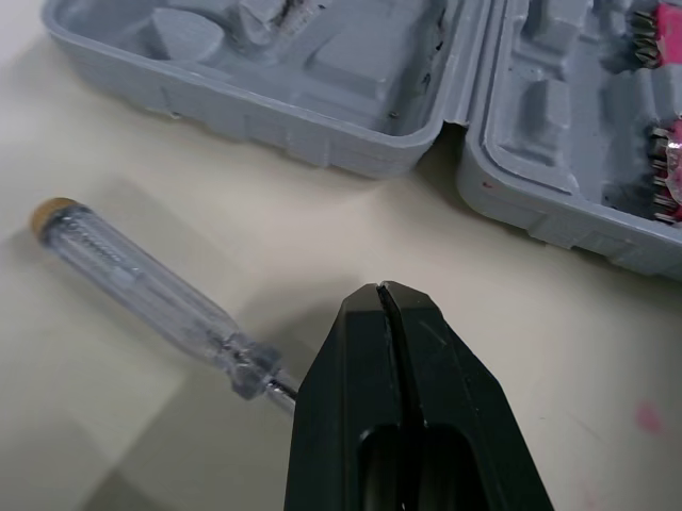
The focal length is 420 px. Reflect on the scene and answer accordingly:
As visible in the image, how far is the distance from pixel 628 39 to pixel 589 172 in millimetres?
70

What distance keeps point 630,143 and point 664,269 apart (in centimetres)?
4.5

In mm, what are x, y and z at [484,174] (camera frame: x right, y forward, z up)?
(37, 109, 20)

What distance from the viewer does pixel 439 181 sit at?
0.132 meters

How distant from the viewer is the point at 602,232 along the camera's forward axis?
0.109 meters

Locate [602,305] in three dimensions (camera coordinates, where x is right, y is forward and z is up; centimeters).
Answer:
(7.2, 11.5, -1.5)

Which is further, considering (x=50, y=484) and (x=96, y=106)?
(x=96, y=106)

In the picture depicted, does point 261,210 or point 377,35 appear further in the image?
point 377,35

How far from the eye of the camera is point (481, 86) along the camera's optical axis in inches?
4.84

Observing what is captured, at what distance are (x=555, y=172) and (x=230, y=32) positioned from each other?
116 millimetres

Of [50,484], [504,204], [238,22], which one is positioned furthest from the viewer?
[238,22]

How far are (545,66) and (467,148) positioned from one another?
66 millimetres

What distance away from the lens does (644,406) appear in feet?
0.338

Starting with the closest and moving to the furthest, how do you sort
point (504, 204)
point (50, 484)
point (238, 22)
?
point (50, 484) < point (504, 204) < point (238, 22)

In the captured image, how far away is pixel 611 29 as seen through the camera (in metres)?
0.163

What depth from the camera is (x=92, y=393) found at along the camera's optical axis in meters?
0.093

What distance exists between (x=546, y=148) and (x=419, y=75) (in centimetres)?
5.1

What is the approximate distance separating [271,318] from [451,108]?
7.6 centimetres

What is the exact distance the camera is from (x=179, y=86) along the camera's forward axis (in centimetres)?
11.8

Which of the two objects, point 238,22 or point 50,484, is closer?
point 50,484

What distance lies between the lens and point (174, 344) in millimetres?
98

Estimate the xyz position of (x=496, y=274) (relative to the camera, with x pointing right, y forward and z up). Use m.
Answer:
(0.043, 0.117, -0.006)

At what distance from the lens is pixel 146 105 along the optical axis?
0.425 feet
